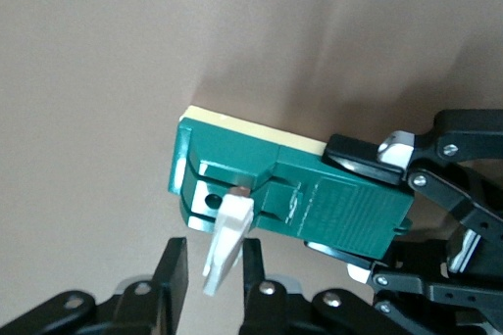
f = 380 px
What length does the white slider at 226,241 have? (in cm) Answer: Somewhere around 4.7 cm.
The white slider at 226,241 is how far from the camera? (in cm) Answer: That's 15.1 cm.
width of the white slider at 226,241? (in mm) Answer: 12 mm, roughly.
